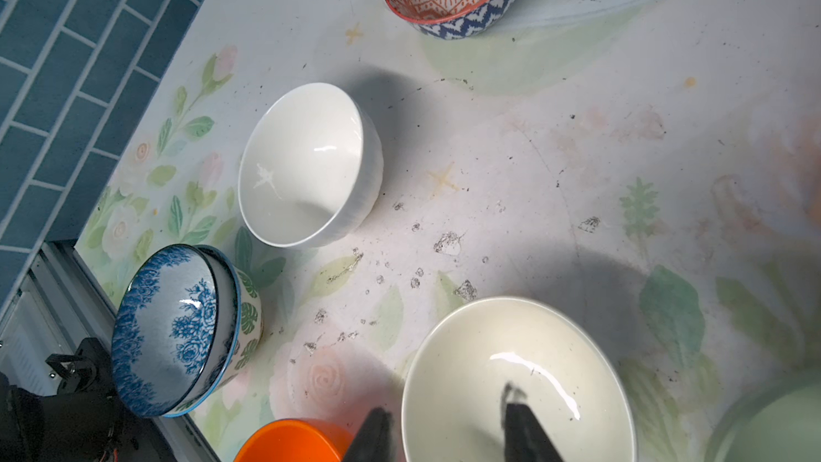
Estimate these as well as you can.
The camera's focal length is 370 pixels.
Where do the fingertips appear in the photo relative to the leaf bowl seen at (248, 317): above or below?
Below

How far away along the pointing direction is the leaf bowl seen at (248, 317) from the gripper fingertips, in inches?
6.3

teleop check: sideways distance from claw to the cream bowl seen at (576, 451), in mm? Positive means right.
80

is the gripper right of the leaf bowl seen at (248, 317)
Yes

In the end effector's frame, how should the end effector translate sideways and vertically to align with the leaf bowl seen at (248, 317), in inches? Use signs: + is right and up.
(-5.8, -4.5)

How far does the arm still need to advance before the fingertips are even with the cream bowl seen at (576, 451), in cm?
7.4

